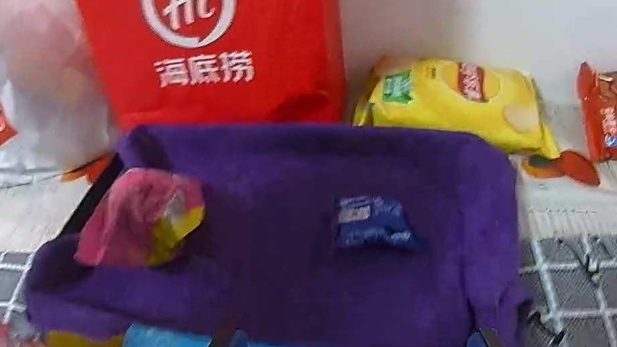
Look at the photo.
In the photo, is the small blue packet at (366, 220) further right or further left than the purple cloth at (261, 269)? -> right
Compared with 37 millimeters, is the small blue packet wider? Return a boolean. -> true
